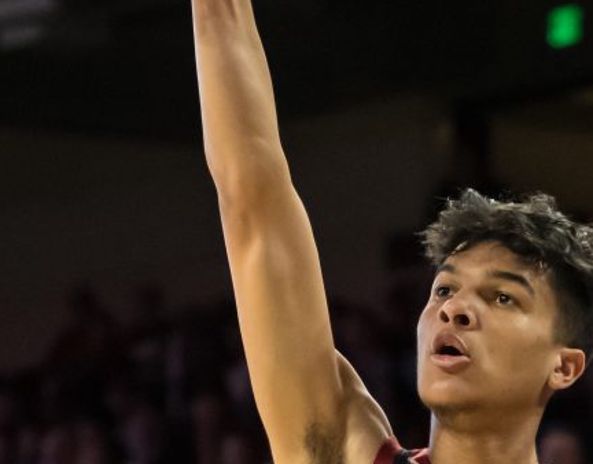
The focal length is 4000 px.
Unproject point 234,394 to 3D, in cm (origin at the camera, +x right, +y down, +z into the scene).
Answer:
(-34, 88, 2172)

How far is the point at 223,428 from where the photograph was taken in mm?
20984

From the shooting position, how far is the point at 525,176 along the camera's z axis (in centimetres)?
2434

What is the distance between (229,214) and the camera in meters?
5.77

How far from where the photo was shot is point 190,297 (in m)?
26.0

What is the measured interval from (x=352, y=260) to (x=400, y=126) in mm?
868

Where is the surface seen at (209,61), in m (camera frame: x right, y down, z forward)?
(-0.13, -0.25, 5.80)

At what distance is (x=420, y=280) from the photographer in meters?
22.5

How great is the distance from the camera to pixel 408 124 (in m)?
24.4

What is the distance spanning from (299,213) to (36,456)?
17.1m

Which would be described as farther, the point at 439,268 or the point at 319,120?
the point at 319,120

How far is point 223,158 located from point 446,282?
42cm

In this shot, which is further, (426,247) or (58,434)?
(58,434)

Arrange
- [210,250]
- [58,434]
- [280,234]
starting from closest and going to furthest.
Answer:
[280,234] < [58,434] < [210,250]

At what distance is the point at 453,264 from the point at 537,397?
24 cm

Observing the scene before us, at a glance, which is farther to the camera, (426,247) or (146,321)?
(146,321)

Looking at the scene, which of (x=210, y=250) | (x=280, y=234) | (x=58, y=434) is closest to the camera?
(x=280, y=234)

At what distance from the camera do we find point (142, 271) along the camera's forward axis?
26.8 m

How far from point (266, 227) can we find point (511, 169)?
18.6m

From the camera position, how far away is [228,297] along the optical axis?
24993mm

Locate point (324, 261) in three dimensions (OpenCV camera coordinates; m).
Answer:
(0.17, 0.18, 24.55)

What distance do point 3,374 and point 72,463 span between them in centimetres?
471

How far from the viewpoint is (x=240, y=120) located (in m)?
5.75
